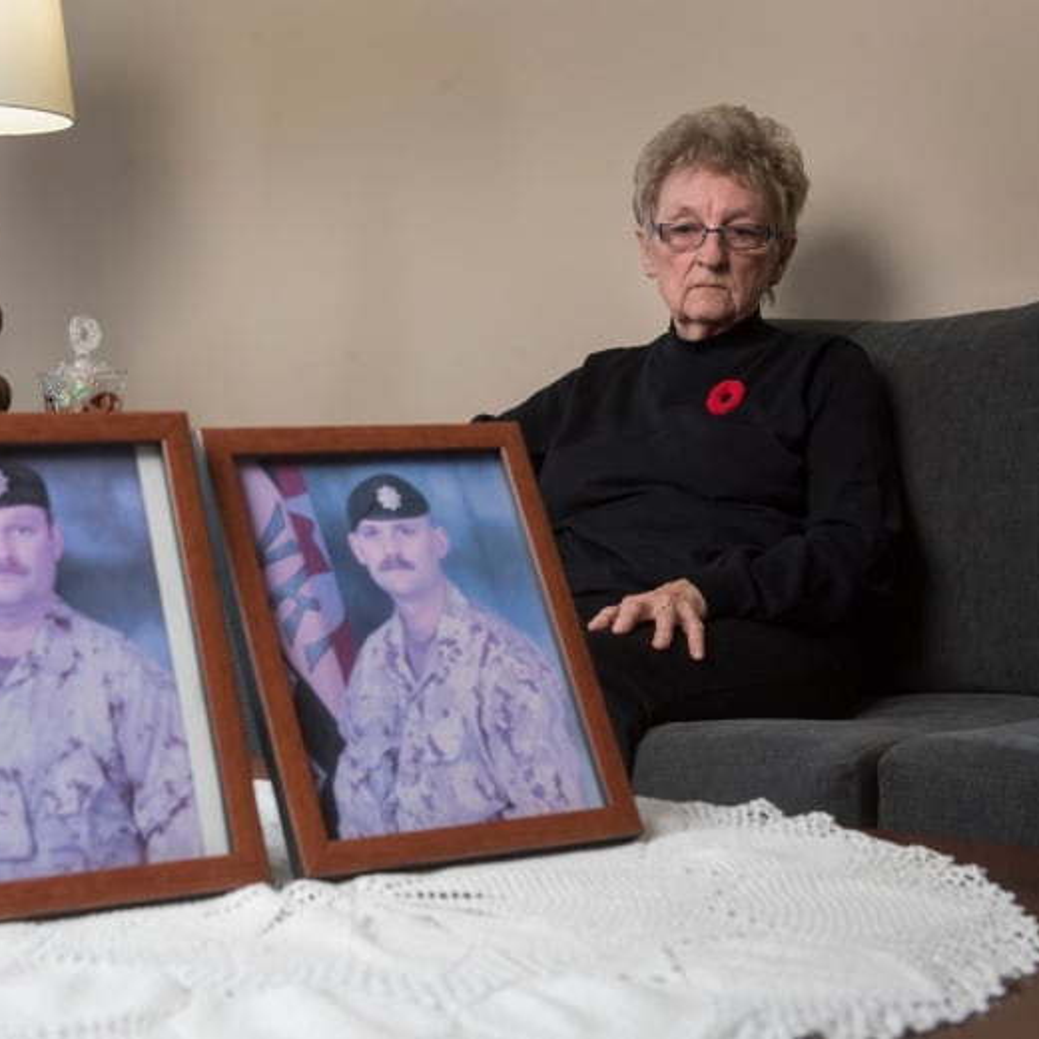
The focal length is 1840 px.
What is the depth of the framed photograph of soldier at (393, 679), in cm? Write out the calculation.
Edges: (370, 425), (464, 862)
Real size: about 25.7 cm
Size in pixels = sqrt((464 - 370)^2 + (862 - 425)^2) = 447 px
Depth = focal length * real size / size in pixels = 1840 * 25.7 / 447 = 105.8 cm
